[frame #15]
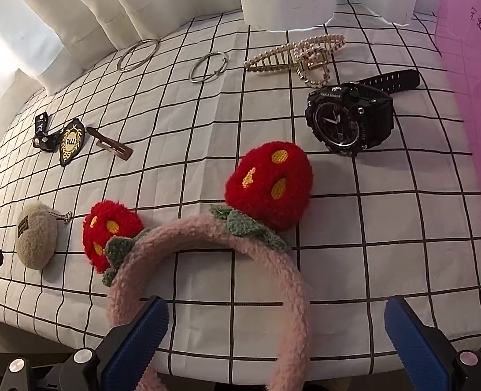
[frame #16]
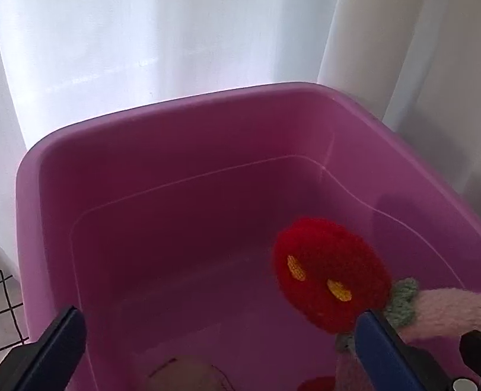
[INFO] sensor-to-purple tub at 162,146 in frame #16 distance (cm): 24.6
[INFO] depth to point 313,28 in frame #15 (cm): 28.7
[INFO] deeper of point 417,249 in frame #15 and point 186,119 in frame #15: point 186,119 in frame #15
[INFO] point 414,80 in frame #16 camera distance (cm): 32.6
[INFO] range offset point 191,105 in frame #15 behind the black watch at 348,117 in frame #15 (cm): 9.5
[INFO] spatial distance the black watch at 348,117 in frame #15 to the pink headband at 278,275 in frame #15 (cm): 11.8
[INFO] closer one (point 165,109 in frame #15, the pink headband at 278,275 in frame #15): pink headband at 278,275 in frame #15
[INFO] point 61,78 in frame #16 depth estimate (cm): 23.0
